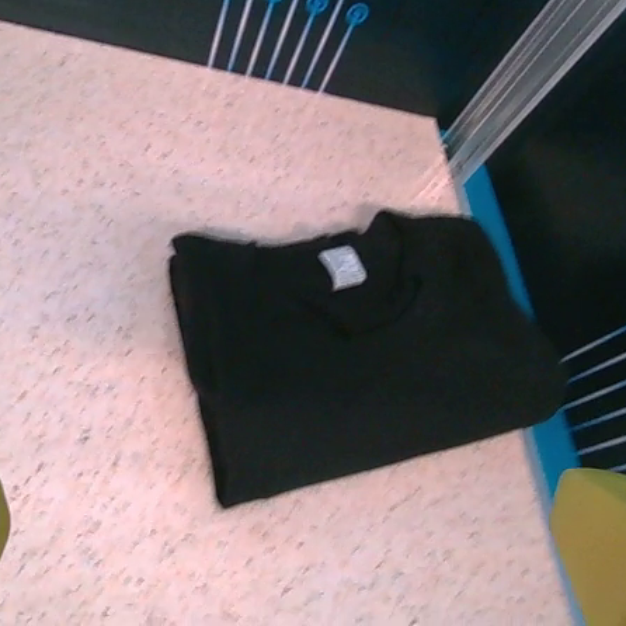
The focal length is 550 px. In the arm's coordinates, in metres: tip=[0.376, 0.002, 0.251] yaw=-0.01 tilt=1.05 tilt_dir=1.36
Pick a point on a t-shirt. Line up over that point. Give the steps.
T-shirt: at (360, 360)
Going straight down, the gripper lands at: (133, 591)
Gap right in the image ≈ 0.117 m
Gap up in the image ≈ 0.125 m
Image right, in the arm's axes = (cos(yaw), sin(yaw)) = (cos(-0.01), sin(-0.01)) = (1.000, -0.010)
Image up, in the arm's axes = (-sin(yaw), cos(yaw)) = (0.010, 1.000)
Move = gap right × image right + gap up × image up = 0.117 × (1.000, -0.010) + 0.125 × (0.010, 1.000) = (0.118, 0.124) m
Target = tip + move = (0.376, 0.002) + (0.118, 0.124) = (0.494, 0.126) m
Length of the move = √(0.118² + 0.124²) = 0.171 m
Already lined up (within 0.02 m)? 0.171 ≥ 0.02, so no
